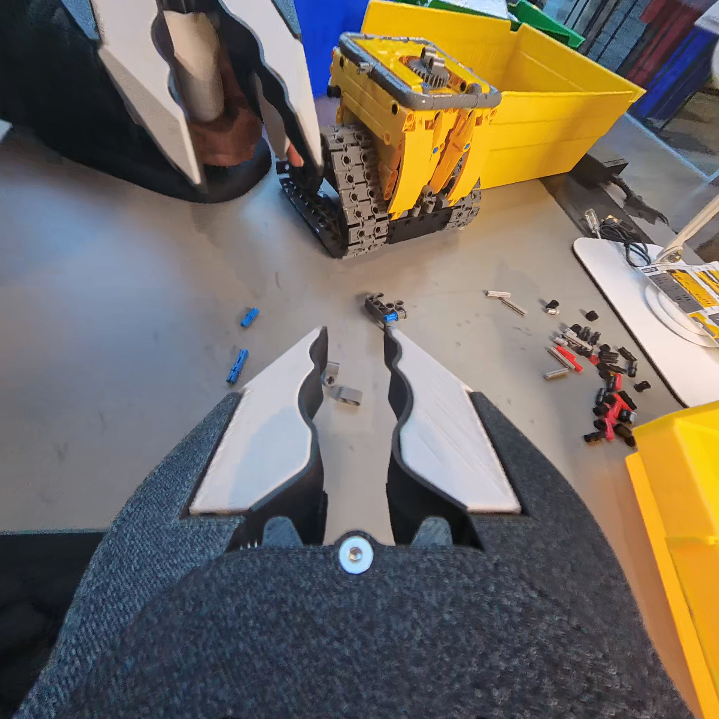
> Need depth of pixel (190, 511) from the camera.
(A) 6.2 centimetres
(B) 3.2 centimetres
(A)
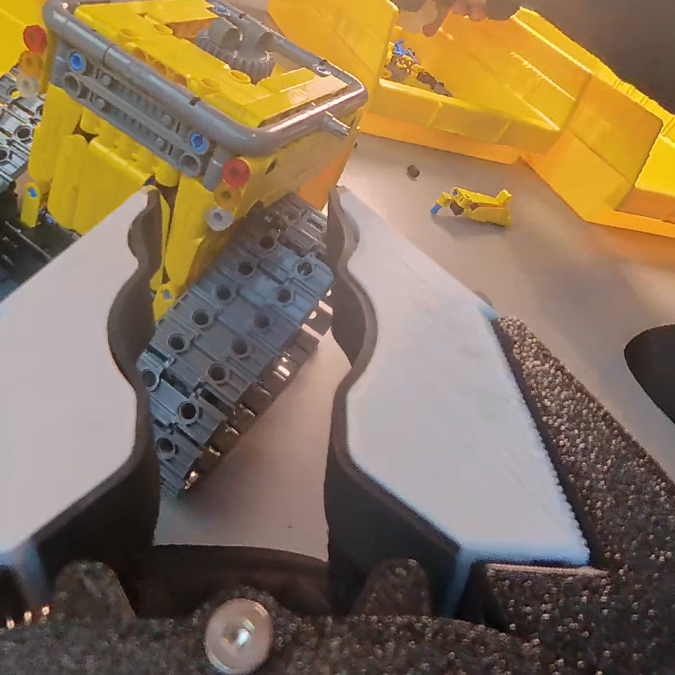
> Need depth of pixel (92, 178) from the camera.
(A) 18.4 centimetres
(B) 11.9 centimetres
(A)
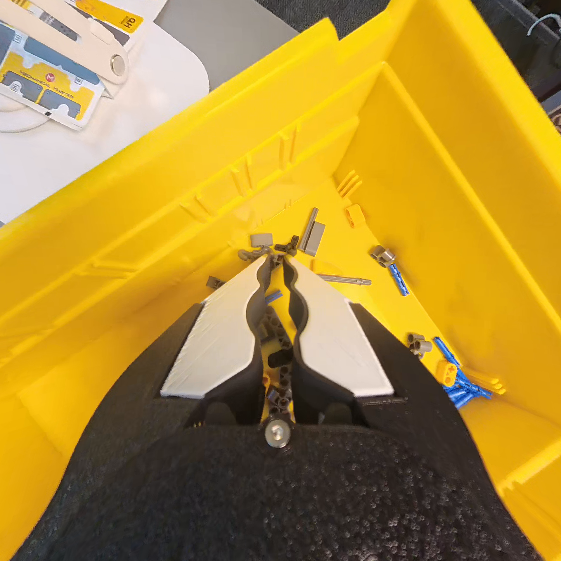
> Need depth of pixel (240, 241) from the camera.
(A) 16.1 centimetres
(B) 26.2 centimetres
(A)
